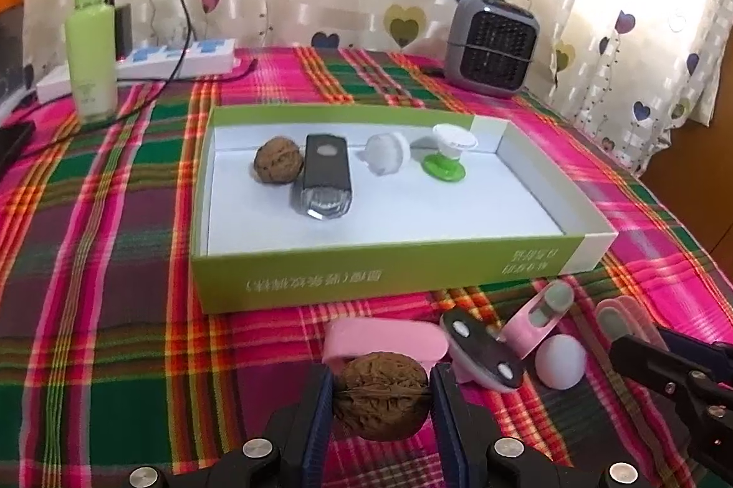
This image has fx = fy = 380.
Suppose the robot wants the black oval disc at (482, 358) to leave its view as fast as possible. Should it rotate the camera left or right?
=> Left.
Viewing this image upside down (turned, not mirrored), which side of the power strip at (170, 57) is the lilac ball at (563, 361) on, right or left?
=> Left.
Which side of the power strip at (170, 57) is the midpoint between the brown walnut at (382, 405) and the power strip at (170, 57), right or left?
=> Right.
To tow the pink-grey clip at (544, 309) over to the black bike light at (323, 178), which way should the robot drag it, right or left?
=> Left.
